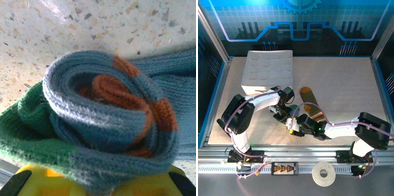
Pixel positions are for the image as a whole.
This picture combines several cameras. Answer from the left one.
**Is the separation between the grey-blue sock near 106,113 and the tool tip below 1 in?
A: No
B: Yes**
A

